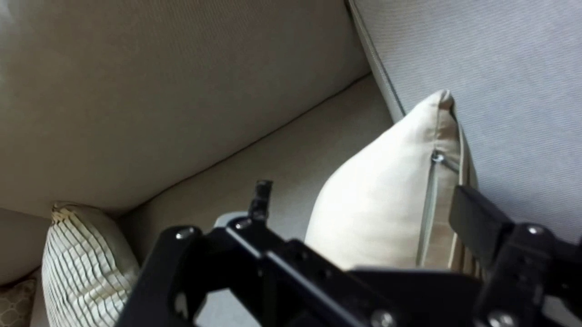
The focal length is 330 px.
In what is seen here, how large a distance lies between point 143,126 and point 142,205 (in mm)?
344

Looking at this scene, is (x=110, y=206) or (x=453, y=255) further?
(x=110, y=206)

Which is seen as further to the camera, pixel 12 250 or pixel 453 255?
pixel 12 250

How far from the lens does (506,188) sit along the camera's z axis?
0.928 ft

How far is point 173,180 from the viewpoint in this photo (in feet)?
2.330

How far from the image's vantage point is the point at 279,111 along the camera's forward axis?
0.558 m

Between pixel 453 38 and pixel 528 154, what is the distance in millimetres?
129

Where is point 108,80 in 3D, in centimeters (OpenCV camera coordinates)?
(-23.7, -10.7, 42.7)

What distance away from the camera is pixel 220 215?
2.117 feet

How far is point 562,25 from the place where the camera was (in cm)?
26.5

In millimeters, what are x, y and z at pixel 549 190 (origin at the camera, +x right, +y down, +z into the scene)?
(202, 22, 264)

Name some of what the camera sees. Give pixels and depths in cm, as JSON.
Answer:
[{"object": "zippered cushion", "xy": [377, 195], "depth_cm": 20.3}]

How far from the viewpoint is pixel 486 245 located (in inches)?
5.14

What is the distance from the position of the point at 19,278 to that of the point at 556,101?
171.6 cm

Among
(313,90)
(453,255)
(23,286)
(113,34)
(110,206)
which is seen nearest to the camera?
(453,255)

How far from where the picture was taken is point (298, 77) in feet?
1.613

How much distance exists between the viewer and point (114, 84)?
435mm

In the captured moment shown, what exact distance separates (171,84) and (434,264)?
0.398 m
